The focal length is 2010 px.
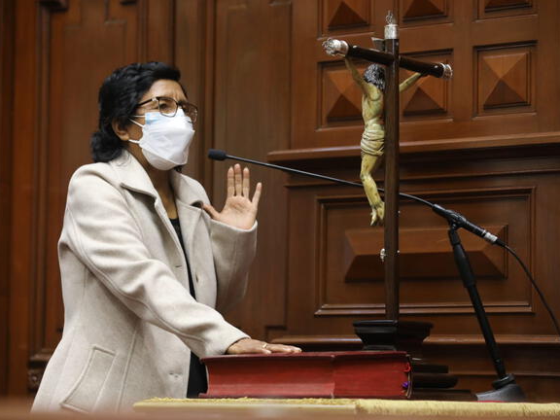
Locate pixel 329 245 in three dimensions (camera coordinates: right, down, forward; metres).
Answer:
(0.17, 0.13, 7.09)

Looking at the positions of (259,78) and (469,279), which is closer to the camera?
(469,279)

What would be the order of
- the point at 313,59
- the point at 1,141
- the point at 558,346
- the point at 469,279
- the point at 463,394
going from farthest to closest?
1. the point at 1,141
2. the point at 313,59
3. the point at 558,346
4. the point at 469,279
5. the point at 463,394

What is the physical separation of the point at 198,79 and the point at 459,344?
1969 millimetres

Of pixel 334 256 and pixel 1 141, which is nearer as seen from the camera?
pixel 334 256

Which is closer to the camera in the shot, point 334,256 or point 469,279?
point 469,279

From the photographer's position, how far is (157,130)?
512cm

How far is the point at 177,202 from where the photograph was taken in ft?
16.8

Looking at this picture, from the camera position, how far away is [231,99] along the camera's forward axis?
7788 millimetres

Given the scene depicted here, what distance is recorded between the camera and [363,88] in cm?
505

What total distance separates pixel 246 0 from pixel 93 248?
3.50 meters

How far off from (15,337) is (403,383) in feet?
17.8

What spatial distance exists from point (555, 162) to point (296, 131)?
4.33 feet

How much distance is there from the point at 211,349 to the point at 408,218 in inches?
115

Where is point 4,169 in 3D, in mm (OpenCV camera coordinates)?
(-1195, -175, 8722)

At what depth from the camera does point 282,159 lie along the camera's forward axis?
7.21 meters

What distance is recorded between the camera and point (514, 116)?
6460 millimetres

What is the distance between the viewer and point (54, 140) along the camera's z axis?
860 cm

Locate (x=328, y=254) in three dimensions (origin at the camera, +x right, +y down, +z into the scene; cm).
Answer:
(17, 16, 710)

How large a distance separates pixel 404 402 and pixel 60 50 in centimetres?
584

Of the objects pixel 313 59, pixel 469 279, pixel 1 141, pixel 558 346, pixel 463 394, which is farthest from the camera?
pixel 1 141

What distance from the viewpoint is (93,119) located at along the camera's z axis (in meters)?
8.45

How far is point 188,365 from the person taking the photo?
4.64 meters
